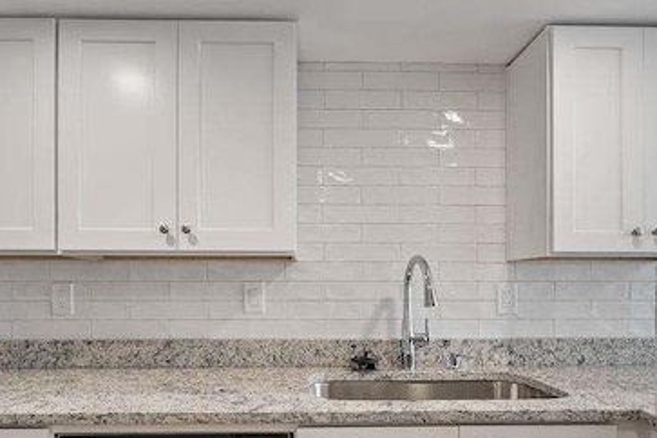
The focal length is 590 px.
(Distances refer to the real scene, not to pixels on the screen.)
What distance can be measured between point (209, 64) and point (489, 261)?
4.39 feet

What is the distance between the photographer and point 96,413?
1.53m

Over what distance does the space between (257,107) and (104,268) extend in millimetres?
894

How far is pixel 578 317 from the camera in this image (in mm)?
2438

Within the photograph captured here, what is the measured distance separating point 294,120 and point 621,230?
1192mm

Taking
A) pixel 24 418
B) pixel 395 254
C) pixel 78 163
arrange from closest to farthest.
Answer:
pixel 24 418 < pixel 78 163 < pixel 395 254

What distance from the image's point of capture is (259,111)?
2045mm

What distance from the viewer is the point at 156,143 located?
2004 mm

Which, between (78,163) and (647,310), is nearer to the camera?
(78,163)

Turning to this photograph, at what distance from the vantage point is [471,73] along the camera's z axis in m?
2.51

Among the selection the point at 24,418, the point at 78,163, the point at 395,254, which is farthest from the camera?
the point at 395,254

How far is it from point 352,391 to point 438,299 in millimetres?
537

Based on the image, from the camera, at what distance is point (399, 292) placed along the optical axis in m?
2.39

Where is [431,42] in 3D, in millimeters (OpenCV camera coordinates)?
(380, -650, 2287)

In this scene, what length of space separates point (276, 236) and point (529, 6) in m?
1.12

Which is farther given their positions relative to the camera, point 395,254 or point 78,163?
point 395,254

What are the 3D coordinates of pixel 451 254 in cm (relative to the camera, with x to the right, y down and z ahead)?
(50, 15, 243)

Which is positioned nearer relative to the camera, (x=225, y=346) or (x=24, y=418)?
(x=24, y=418)

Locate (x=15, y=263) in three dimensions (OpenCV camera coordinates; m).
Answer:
(-1.23, 0.18, 2.25)

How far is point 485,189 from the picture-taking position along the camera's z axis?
2.47 m

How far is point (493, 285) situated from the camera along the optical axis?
2.43m

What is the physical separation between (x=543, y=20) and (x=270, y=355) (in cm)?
156

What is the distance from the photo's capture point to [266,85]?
2.06 meters
